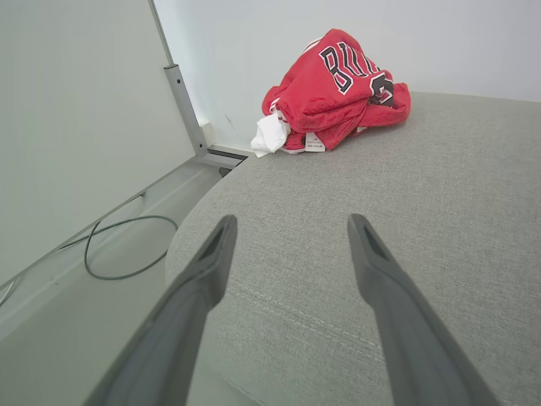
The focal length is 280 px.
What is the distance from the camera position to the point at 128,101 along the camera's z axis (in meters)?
0.796

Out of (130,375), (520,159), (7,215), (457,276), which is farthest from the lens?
(7,215)

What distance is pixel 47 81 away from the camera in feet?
2.087

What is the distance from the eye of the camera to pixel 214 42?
0.823 metres

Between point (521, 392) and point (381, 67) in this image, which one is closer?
point (521, 392)

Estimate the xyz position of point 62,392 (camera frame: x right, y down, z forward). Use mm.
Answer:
(-386, 351, 494)

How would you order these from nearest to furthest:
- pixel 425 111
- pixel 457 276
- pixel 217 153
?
pixel 457 276, pixel 425 111, pixel 217 153

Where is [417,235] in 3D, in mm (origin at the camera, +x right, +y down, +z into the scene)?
(127, 28, 226)

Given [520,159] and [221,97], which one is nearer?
[520,159]

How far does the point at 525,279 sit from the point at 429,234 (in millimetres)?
73

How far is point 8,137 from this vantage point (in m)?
0.595

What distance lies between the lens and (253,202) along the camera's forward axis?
1.011 ft

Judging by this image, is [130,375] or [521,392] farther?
[521,392]

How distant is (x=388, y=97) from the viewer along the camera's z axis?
0.348m

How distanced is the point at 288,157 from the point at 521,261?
26.0 cm

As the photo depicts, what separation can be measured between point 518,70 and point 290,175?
565 mm

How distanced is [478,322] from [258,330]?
0.161 m

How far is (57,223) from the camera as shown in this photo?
698mm

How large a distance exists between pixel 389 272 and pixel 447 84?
2.276ft

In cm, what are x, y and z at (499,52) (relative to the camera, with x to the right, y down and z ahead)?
(46.2, -30.7, 51.3)

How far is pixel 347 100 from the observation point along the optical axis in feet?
1.037

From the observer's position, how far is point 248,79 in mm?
833

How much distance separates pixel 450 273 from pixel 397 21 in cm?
60.4
